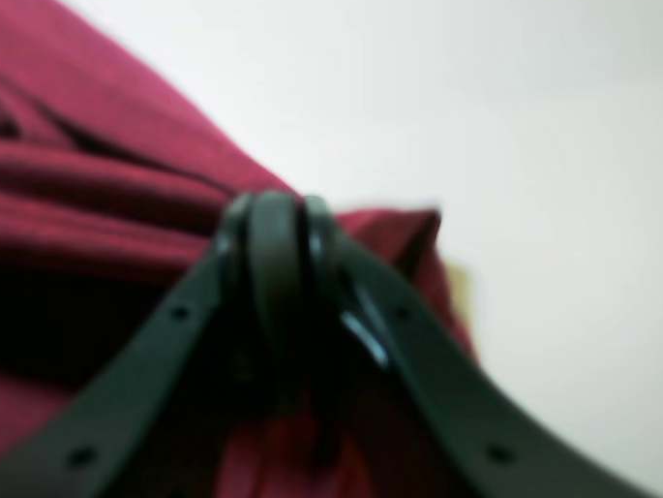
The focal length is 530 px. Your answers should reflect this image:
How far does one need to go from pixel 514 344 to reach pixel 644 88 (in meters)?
0.131

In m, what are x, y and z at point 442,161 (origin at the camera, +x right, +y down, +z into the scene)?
(0.043, -0.034, 0.213)

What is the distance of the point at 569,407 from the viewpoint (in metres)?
0.167

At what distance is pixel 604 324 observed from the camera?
180 millimetres

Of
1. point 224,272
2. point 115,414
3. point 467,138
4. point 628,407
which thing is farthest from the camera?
point 467,138

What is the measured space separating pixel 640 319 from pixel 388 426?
0.140m

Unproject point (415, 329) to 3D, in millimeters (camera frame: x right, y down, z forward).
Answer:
(13, 12, 81)

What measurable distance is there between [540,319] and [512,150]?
71mm

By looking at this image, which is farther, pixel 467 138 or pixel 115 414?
pixel 467 138

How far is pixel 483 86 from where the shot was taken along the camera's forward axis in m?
0.232

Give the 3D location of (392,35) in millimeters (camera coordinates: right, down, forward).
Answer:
(27, -96, 247)

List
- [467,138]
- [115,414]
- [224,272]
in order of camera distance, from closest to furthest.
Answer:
[115,414]
[224,272]
[467,138]

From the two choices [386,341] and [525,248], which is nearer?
[386,341]

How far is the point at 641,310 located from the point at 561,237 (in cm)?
3.5

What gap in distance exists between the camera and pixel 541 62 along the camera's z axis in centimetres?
23.9

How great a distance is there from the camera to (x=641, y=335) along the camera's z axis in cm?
17.9

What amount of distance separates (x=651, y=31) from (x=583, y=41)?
3.2 cm

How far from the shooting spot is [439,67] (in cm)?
23.8

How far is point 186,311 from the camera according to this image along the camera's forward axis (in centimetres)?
8.5

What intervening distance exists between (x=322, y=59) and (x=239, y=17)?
0.049m

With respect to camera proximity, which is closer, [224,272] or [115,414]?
[115,414]

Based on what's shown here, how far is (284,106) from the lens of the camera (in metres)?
0.228

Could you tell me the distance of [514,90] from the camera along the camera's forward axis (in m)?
0.231
